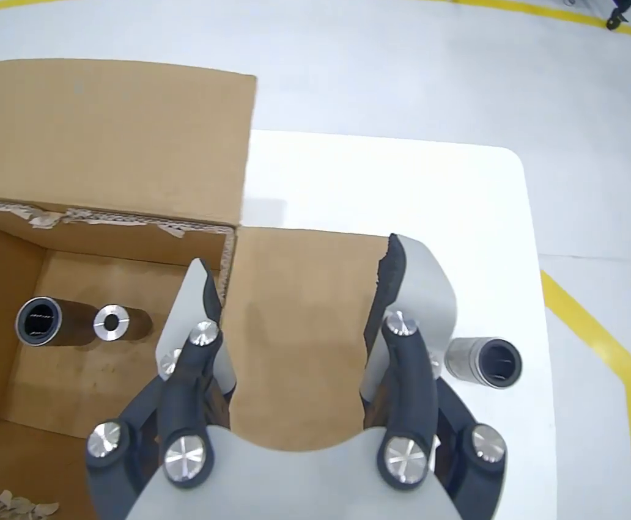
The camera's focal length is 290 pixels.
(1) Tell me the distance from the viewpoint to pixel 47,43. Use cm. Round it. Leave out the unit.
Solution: 128
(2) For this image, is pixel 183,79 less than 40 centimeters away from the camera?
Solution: Yes.
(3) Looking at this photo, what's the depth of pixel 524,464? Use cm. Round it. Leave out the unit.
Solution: 33
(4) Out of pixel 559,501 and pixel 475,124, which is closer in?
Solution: pixel 559,501
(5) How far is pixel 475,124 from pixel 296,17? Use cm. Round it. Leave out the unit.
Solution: 101
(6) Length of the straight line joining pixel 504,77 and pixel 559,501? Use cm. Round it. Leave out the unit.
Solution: 167
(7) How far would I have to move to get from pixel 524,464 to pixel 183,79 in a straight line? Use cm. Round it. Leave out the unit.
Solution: 53
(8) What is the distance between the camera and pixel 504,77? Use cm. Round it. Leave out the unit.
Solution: 130
